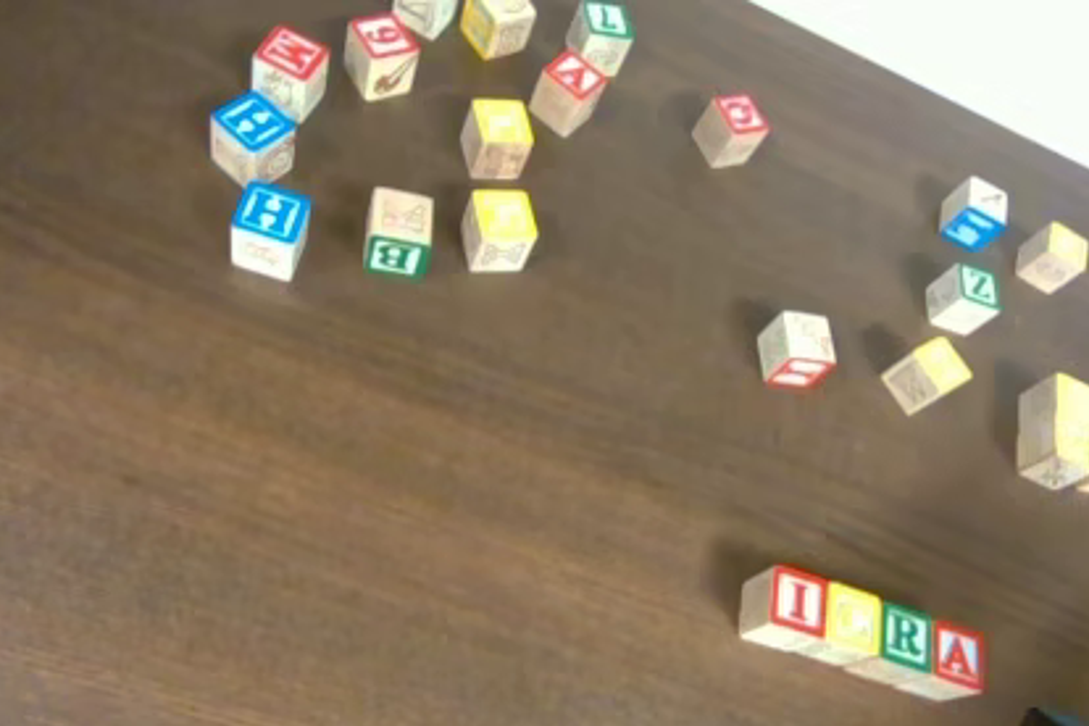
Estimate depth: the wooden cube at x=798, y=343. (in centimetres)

approx. 47.4cm

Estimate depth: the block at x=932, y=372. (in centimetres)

approx. 50.0cm

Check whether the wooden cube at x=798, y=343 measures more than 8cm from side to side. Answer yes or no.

no

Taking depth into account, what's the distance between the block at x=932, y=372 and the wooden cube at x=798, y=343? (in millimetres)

approx. 92mm

